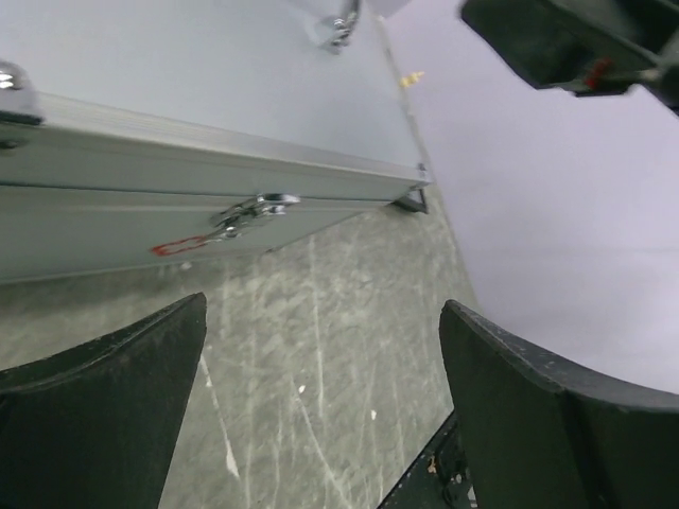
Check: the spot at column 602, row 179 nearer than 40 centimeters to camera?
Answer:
no
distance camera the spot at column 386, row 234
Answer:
56.2 centimeters
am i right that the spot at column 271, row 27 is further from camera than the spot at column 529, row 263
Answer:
no
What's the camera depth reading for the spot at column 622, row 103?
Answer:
64.5 centimeters
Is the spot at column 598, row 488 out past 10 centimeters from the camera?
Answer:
no
